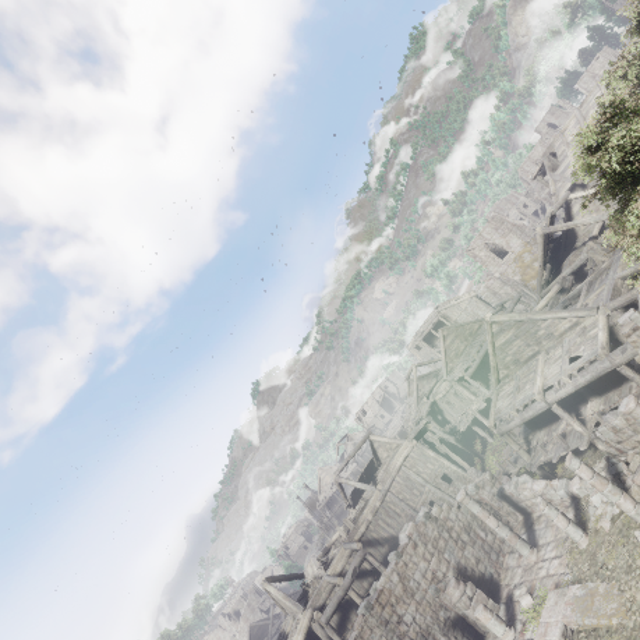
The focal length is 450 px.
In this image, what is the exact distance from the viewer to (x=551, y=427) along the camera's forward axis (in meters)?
24.6

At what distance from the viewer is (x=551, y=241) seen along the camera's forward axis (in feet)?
99.7

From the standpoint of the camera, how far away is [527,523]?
23.1 m

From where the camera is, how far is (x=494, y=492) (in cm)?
2442

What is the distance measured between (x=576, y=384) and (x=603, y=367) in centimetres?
164

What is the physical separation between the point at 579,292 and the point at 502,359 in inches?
221

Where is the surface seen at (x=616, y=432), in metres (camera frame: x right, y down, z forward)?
(11.27, 4.16, 16.97)

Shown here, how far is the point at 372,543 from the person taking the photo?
110ft

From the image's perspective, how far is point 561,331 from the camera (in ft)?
69.2

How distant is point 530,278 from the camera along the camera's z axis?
5220cm

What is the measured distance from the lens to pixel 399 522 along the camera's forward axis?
3449 centimetres

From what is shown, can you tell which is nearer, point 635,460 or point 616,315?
point 635,460

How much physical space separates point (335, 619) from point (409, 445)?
503 inches

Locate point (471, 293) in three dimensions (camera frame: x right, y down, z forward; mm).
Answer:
(22718, -4208, 64962)

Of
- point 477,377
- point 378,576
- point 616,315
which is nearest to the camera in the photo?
point 616,315

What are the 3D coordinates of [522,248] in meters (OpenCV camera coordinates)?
(23.92, -8.53, 50.78)

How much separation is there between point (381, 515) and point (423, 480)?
4.28 meters

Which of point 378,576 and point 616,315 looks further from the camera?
point 378,576

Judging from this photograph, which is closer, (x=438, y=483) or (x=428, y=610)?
(x=428, y=610)

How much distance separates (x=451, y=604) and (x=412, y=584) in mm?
1797

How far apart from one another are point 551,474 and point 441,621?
930cm

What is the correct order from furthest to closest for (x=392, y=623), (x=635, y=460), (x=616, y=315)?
1. (x=392, y=623)
2. (x=616, y=315)
3. (x=635, y=460)

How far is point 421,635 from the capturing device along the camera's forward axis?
2047 cm
